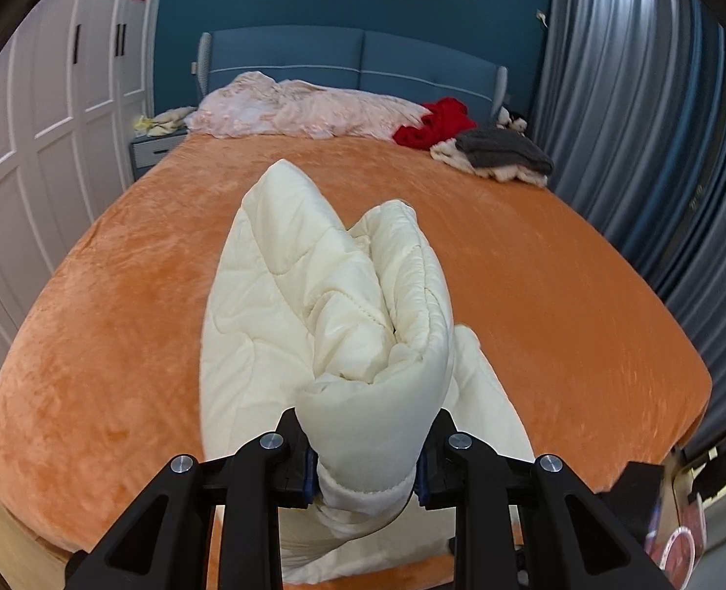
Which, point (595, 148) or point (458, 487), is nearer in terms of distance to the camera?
point (458, 487)

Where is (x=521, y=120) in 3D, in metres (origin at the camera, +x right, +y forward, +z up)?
(1.139, 1.721, 1.294)

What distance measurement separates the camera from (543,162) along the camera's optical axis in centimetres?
105.1

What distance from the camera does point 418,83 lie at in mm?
1468

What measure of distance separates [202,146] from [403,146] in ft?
2.826

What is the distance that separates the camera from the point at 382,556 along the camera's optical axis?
0.534ft

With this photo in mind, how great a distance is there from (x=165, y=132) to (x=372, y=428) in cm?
194.0

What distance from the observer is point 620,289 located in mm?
629

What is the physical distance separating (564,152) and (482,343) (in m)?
1.859

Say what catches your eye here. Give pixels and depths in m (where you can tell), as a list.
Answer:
- cream quilted garment (328, 299)
- pink blanket (298, 107): 1.173 m
- orange bed (539, 275): 0.589 m
- red garment (436, 122): 1.267 m

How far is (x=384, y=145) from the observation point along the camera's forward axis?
3.935 feet

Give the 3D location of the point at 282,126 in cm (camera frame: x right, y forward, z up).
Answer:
(-35.7, 116.9, 75.0)

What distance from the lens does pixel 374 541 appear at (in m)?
0.174

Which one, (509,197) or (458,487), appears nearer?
(458,487)

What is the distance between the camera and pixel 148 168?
139.6 cm

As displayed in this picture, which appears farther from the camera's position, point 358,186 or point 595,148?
point 595,148

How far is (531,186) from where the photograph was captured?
1.169 meters
